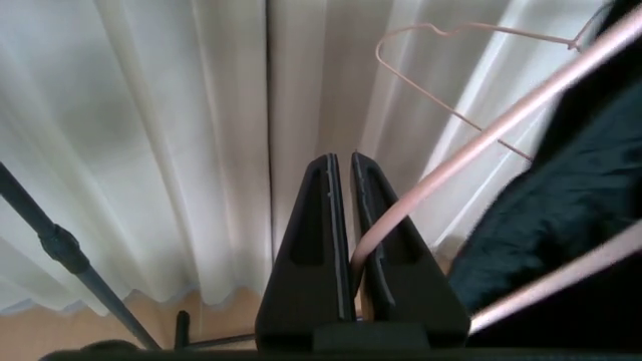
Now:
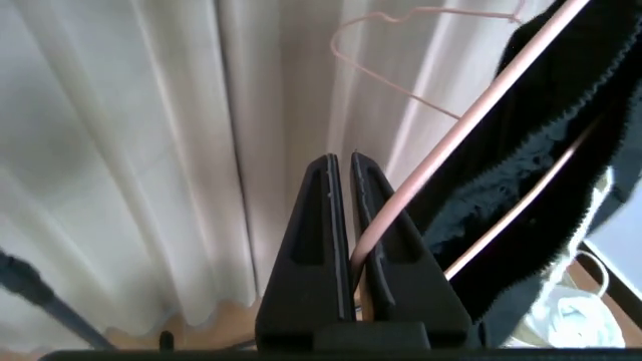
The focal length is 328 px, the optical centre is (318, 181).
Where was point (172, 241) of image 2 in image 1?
[199, 220]
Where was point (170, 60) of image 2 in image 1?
[218, 50]
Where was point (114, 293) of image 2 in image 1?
[143, 260]
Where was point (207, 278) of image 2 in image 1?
[227, 260]
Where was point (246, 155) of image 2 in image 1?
[278, 149]
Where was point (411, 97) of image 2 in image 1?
[453, 114]
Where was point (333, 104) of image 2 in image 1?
[370, 109]
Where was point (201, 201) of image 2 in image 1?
[231, 186]
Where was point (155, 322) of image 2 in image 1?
[176, 292]
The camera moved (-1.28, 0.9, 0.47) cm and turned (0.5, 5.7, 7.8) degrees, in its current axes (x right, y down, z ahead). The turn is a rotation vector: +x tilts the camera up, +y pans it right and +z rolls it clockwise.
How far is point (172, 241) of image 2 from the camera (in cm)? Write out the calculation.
Same point in image 1: (199, 220)
Lens distortion: small
Corrected for the turn = (199, 220) rotated by (-0.5, -5.7, -7.8) degrees = (167, 243)
Parallax in x = 167 - 172 = -5 px, too small to triangulate
Depth ~ 88.7 cm
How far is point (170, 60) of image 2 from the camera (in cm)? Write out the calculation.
Same point in image 1: (218, 50)
Lens distortion: small
Corrected for the turn = (218, 50) rotated by (-0.5, -5.7, -7.8) degrees = (164, 66)
Parallax in x = 164 - 170 = -6 px, too small to triangulate
Depth ~ 61.7 cm
